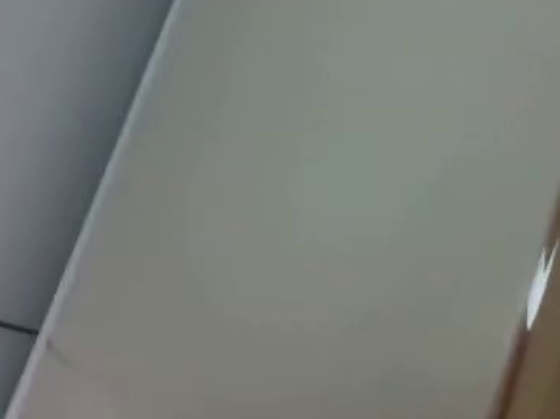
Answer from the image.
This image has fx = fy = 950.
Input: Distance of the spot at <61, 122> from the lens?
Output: 19.2 in
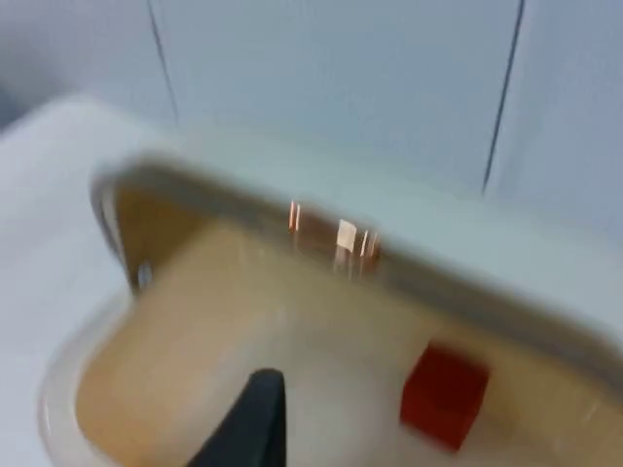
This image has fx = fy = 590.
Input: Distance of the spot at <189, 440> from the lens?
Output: 18.2 in
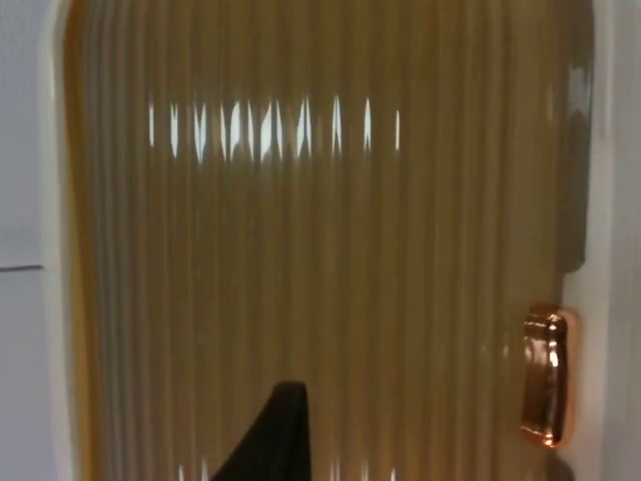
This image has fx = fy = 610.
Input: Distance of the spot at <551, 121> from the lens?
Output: 7.4 in
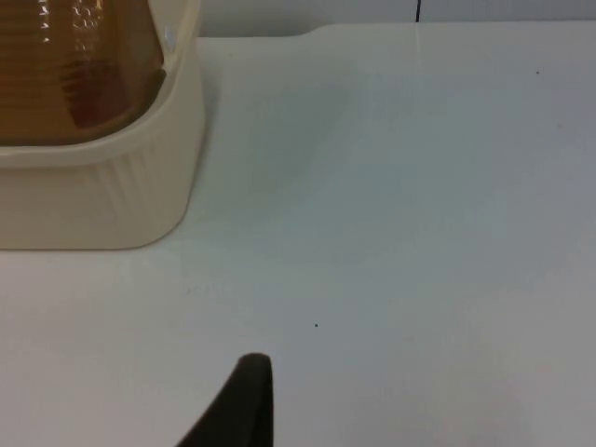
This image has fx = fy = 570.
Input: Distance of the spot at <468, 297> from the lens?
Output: 17.4 in
